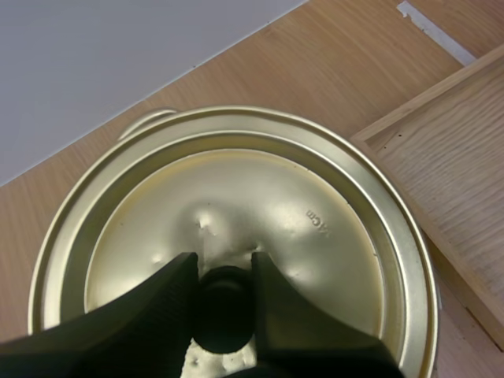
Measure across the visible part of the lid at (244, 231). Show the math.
Actual size ≈ 16.0 cm
Edges: (59, 209), (426, 253)
Apparent size = sqrt((426 - 59)^2 + (253 - 209)^2) = 370 px
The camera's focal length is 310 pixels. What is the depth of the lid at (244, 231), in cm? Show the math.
Depth = focal length * actual size / apparent size = 310 * 16.0 / 370 = 13.4 cm
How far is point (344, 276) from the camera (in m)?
0.13
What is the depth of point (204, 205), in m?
0.14
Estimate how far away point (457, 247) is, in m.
0.20
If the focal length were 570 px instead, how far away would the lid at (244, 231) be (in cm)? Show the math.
Depth = focal length * actual size / apparent size = 570 * 16.0 / 370 = 24.6 cm
